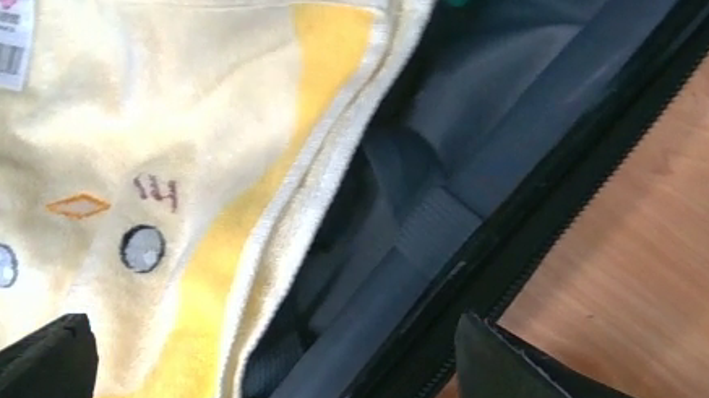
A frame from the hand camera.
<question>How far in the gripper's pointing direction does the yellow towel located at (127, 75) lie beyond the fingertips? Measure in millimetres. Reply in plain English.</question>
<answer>The along-axis distance from the fingertips to the yellow towel works out to 156 millimeters.</answer>
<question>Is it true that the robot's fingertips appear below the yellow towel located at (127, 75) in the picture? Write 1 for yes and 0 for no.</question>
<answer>1.</answer>
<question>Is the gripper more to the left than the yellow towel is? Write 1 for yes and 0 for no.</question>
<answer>0</answer>
